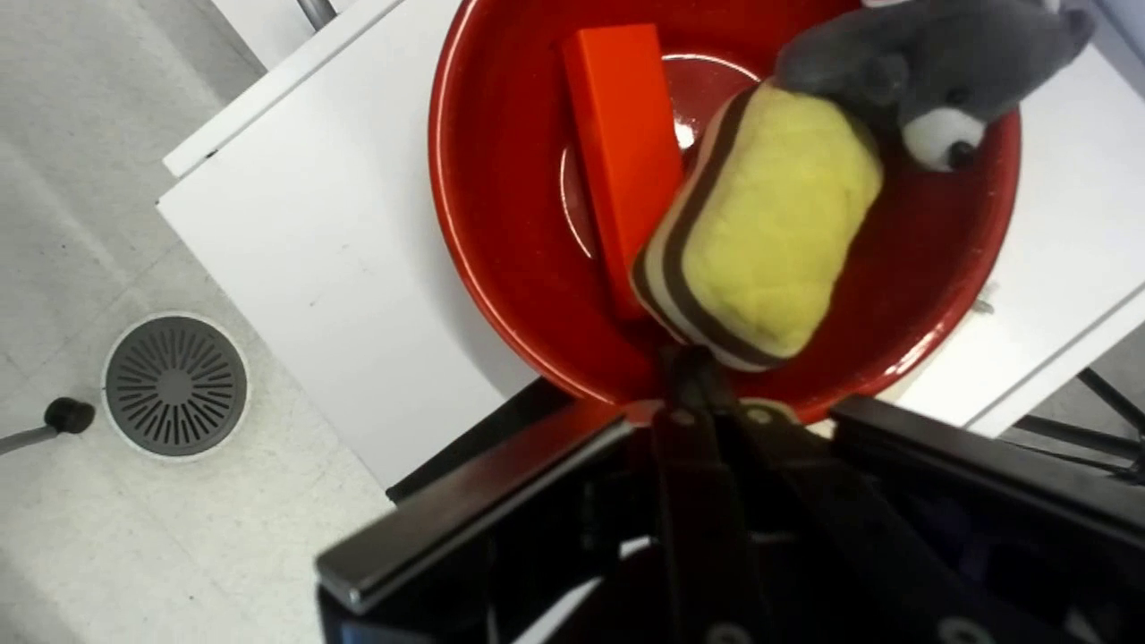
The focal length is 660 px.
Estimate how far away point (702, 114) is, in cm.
22.9
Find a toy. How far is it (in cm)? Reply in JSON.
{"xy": [928, 63], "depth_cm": 16.4}
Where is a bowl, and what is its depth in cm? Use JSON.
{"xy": [511, 198], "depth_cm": 21.0}
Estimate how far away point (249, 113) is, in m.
0.232
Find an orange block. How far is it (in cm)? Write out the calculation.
Location: (618, 83)
Edges: (587, 177), (681, 160)
Span in pixels = √((681 − 587)² + (177 − 160)²) = 96 px
Physical span ≈ 3.1 cm
Depth = focal length × physical span ÷ span in pixels = 660 × 3.1 ÷ 96 = 21.3 cm
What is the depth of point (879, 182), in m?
0.186
